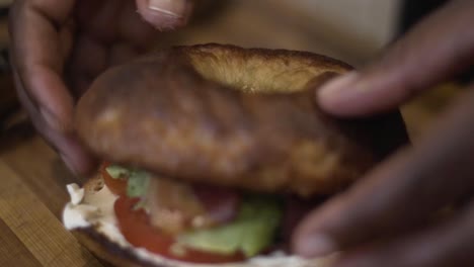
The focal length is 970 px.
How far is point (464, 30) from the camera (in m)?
0.29
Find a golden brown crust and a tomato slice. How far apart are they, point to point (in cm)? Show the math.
Golden brown crust: pixel (231, 120), depth ~ 30.6 cm
Tomato slice: pixel (158, 239), depth ~ 32.8 cm
Offset in the image plane ~ 4.7 cm
Depth offset = 32.8 - 30.6 = 2.2 cm
Straight-line distance = sqrt(offset in the image plane**2 + depth offset**2) = sqrt(4.7**2 + 2.2**2) = 5.2 cm
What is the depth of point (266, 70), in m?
0.37
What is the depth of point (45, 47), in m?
0.41
